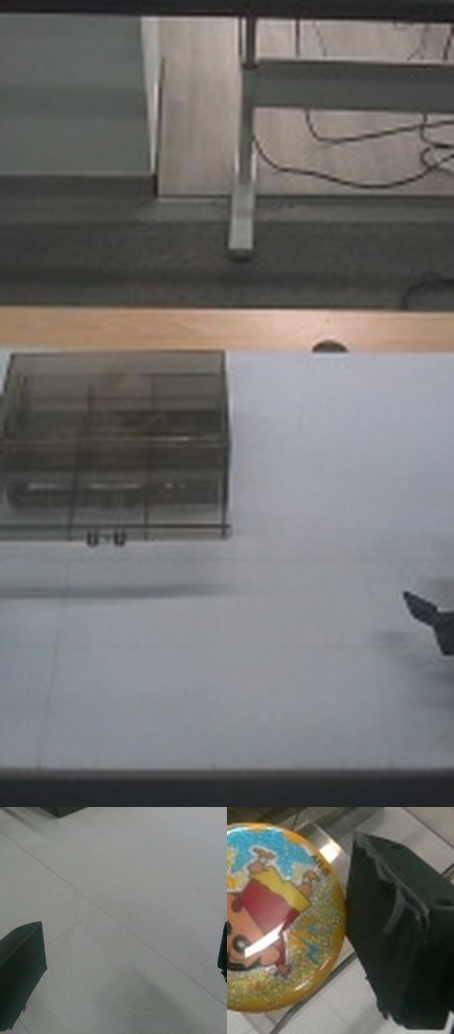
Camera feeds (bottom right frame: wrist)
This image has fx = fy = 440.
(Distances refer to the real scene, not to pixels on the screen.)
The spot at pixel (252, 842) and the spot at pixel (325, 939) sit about 3 cm from each other.
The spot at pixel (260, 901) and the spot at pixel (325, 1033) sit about 16 cm from each other.
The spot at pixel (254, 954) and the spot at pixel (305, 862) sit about 2 cm from each other.
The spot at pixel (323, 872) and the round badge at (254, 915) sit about 2 cm from each other.
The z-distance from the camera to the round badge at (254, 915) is 9 cm.
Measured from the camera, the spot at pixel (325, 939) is 10 cm away.
